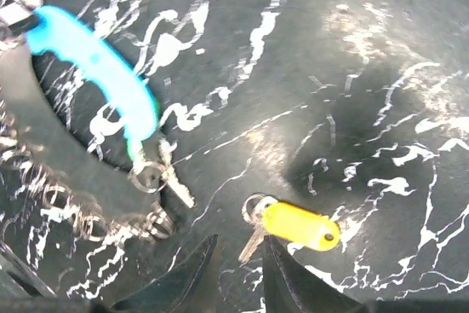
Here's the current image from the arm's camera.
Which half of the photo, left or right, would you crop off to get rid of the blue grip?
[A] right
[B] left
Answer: [B]
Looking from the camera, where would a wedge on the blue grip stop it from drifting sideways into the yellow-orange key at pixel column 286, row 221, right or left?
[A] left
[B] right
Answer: [B]
